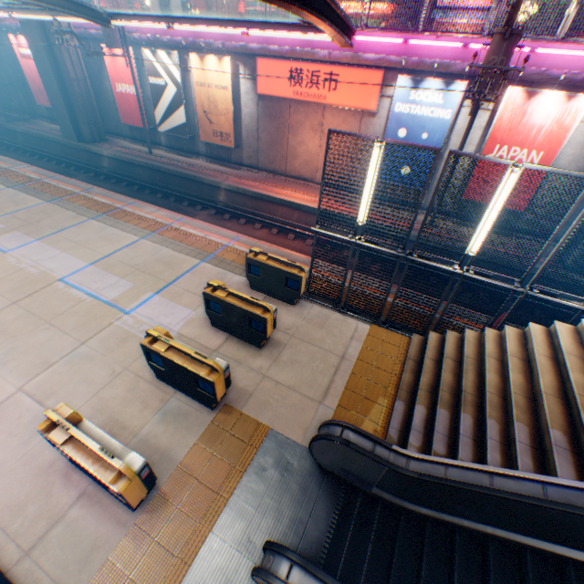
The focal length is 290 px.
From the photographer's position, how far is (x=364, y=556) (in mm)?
4703

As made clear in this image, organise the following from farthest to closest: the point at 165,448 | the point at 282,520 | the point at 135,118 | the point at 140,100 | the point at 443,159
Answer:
the point at 135,118 → the point at 140,100 → the point at 443,159 → the point at 165,448 → the point at 282,520

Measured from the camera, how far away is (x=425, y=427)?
5891 millimetres

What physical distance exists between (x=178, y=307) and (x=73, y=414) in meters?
4.23

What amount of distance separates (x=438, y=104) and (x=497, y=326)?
10145mm

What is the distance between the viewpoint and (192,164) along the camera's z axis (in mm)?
19156

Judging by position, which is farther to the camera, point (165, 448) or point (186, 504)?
point (165, 448)

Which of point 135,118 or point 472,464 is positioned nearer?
point 472,464

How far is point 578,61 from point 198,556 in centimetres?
1831

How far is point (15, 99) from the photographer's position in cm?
2389

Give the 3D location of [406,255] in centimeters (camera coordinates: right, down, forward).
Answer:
(286, -92, 729)

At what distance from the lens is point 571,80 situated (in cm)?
1061

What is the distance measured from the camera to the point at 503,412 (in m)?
5.46

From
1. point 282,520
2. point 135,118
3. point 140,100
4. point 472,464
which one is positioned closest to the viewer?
point 472,464

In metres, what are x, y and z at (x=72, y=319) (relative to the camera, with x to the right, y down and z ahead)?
(-6.12, 0.78, 8.15)

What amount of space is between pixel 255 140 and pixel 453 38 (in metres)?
10.6

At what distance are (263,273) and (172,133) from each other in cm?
1597

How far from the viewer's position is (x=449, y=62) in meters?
11.8

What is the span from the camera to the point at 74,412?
4.88 metres

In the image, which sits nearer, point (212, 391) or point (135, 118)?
point (212, 391)

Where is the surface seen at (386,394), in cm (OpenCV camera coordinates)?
(226, 246, 698)

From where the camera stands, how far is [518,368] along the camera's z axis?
599 centimetres

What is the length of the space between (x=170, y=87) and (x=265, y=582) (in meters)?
22.3
